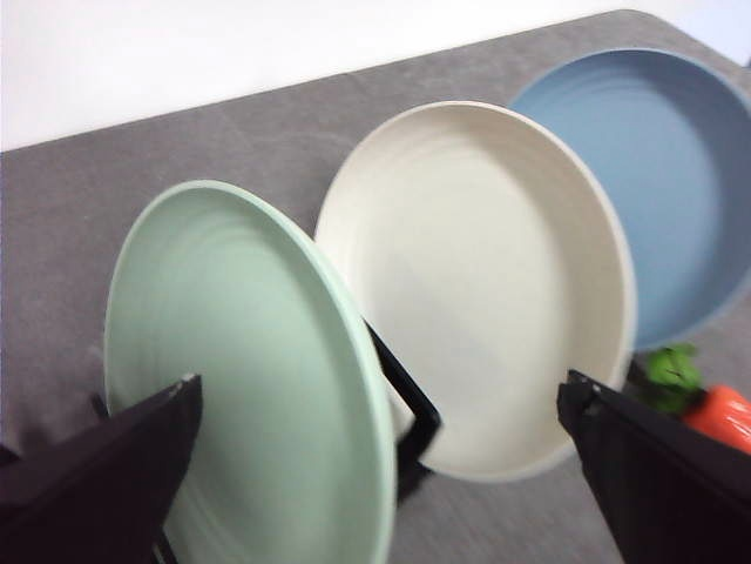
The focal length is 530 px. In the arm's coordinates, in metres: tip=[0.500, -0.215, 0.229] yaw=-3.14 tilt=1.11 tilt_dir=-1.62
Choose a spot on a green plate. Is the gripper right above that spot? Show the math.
Green plate: pixel (225, 294)
Spot straight below the gripper: (363, 496)
Offset right in the picture ~ -0.066 m
Offset up in the picture ~ 0.094 m
Picture right, in the arm's axes = (cos(yaw), sin(yaw)) = (cos(-3.14), sin(-3.14)) = (-1.000, -0.002)
Picture up, in the arm's axes = (-sin(yaw), cos(yaw)) = (0.002, -1.000)
Move = offset right * picture right + offset up * picture up = -0.066 * (-1.000, -0.002) + 0.094 * (0.002, -1.000) = (0.066, -0.094) m
New position = tip + move = (0.500, -0.215) + (0.066, -0.094) = (0.566, -0.309) m
Length of the move = sqrt(0.066**2 + (-0.094)**2) = 0.115 m
Lined up (within 0.02 m)? 0.115 >= 0.02, so no
